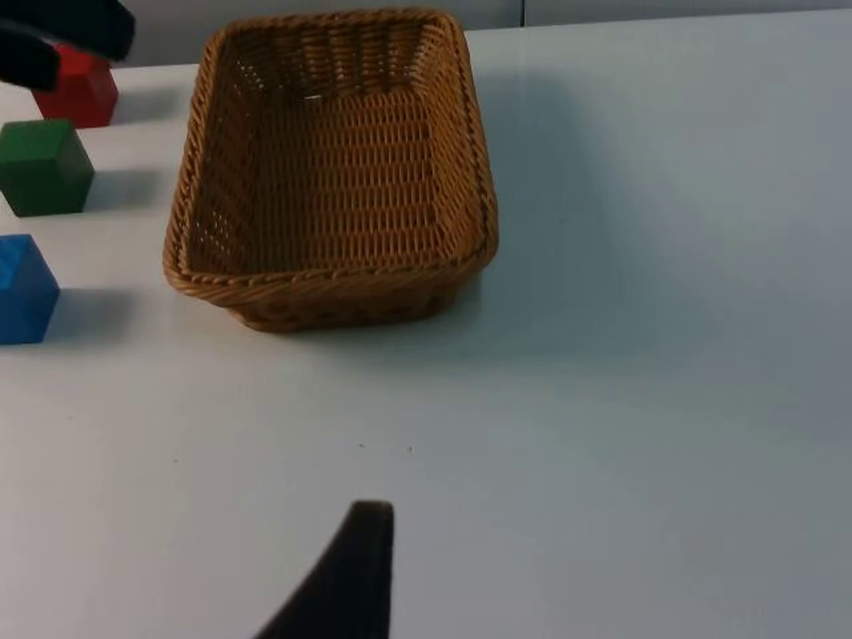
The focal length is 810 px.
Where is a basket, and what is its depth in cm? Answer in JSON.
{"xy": [333, 167], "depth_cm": 60.8}
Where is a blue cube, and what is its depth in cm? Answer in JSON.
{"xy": [25, 288], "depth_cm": 50.4}
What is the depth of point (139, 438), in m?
0.467
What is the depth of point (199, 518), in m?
0.432
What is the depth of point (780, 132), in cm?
61.9
